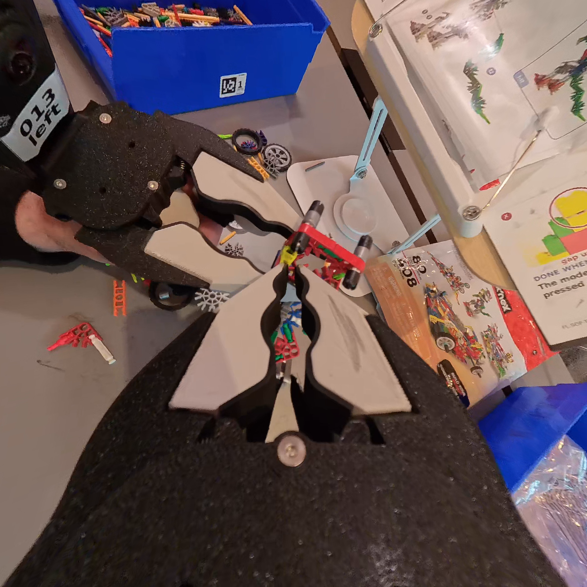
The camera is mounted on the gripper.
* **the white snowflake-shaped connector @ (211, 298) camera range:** 11.1 inches
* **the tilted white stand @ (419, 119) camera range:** 8.2 inches
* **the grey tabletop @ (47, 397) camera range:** 8.6 inches
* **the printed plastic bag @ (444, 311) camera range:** 15.1 inches
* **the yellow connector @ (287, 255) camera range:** 6.1 inches
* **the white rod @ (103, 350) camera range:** 9.3 inches
